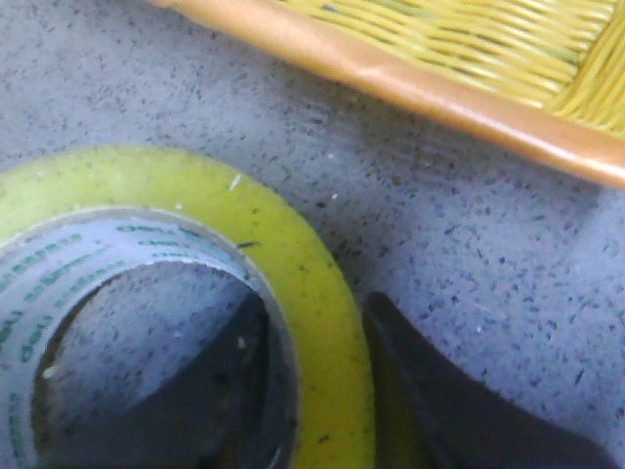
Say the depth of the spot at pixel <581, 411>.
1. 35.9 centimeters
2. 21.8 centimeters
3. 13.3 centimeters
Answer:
3.
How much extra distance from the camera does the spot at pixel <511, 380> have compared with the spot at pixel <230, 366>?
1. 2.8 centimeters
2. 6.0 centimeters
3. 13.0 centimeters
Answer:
2.
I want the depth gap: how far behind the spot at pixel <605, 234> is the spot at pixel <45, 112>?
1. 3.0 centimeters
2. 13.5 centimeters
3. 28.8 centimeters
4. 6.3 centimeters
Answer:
1.
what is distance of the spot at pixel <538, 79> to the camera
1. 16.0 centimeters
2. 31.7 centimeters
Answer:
1.
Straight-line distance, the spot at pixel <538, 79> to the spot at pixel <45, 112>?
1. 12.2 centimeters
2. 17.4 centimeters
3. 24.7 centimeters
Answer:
2.
